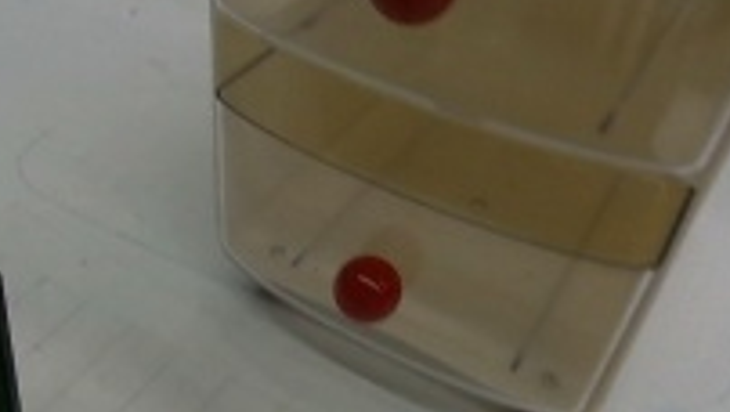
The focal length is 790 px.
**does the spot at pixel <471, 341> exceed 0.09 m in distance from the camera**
Yes

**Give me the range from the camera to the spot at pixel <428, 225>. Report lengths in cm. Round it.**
19

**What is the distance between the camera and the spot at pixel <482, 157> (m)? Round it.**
0.18

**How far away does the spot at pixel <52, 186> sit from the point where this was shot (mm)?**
297

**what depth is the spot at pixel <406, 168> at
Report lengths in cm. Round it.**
19

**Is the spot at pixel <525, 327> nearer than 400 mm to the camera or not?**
Yes

